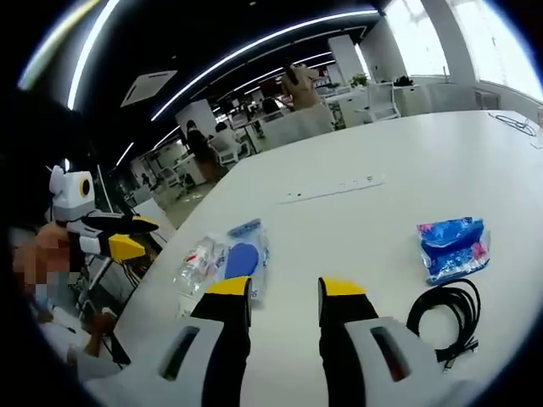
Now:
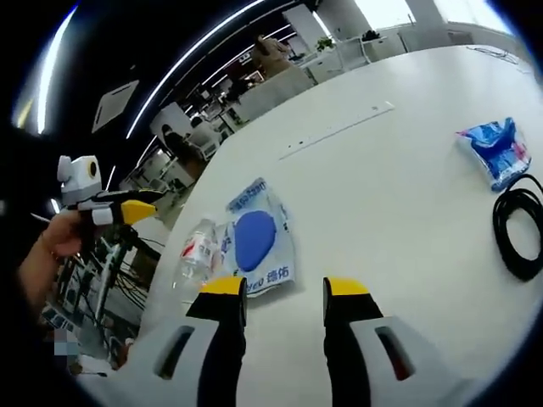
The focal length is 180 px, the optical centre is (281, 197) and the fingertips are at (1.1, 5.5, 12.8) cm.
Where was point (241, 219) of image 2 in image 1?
[236, 246]
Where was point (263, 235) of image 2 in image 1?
[248, 263]
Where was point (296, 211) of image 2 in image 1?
[277, 254]
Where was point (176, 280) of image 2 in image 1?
[176, 277]
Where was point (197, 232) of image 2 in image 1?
[200, 246]
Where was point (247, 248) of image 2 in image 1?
[234, 269]
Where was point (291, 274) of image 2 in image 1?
[258, 297]
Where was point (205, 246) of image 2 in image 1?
[204, 258]
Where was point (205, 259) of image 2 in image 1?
[202, 268]
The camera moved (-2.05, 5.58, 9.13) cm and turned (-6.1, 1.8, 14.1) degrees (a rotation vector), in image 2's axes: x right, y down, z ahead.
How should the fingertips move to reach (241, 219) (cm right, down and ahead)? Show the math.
Match in image 1: (236, 246)
Lens distortion: too large to triangulate
Depth ≈ 31.2 cm
Right of the camera ≈ -7.1 cm
Down from the camera ≈ 3.8 cm
From the fingertips = (right, down, depth) - fingertips = (-7.1, 3.8, 31.2) - (1.1, 5.5, 12.8) = (-8.2, -1.7, 18.4) cm
Is that point where the fingertips would close? no
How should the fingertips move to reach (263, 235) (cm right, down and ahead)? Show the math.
Match in image 1: (248, 263)
Lens distortion: too large to triangulate
Depth ≈ 25.3 cm
Right of the camera = (x - centre x) × depth / focal length = (263 - 281) × 25.3 / 180 = -2.5 cm
Down from the camera = (y - centre y) × depth / focal length = (235 - 197) × 25.3 / 180 = 5.3 cm
From the fingertips = (right, down, depth) - fingertips = (-2.5, 5.3, 25.3) - (1.1, 5.5, 12.8) = (-3.6, -0.2, 12.5) cm
Is that point where the fingertips would close? no
